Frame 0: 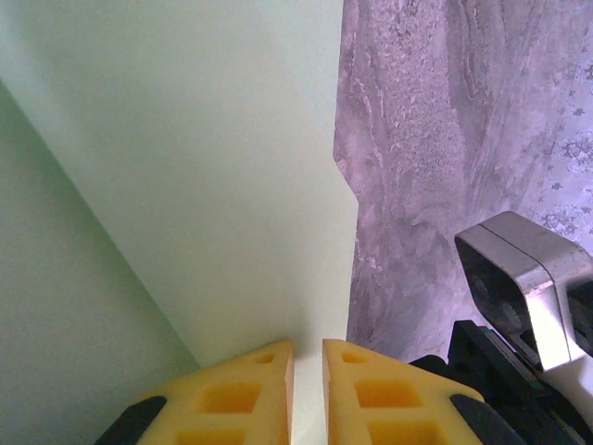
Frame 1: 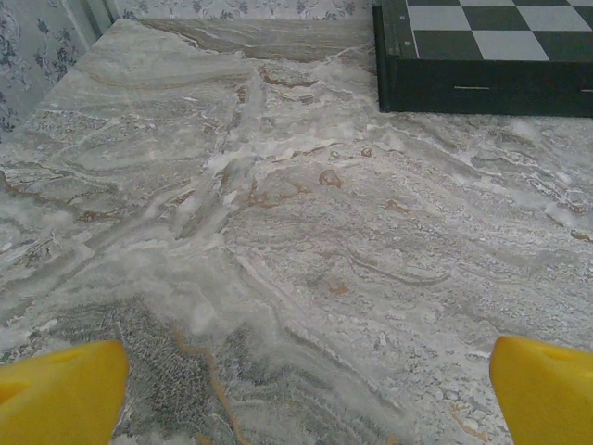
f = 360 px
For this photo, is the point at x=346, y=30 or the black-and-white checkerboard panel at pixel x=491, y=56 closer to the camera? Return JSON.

{"estimate": "black-and-white checkerboard panel at pixel x=491, y=56"}

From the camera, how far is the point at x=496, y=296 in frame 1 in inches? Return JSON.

{"estimate_in": 6.8}

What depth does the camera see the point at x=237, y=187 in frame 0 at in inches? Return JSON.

{"estimate_in": 3.0}

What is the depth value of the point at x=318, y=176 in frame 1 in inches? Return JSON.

{"estimate_in": 8.9}

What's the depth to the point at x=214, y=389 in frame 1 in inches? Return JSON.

{"estimate_in": 5.9}

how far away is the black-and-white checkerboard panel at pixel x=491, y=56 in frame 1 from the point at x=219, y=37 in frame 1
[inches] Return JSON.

{"estimate_in": 9.5}

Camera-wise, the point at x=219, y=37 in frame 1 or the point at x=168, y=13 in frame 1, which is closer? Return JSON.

{"estimate": "point at x=219, y=37 in frame 1"}

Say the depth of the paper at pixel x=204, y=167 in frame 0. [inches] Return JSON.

{"estimate_in": 2.7}

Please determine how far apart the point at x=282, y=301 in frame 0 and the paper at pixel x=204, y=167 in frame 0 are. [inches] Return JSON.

{"estimate_in": 1.7}

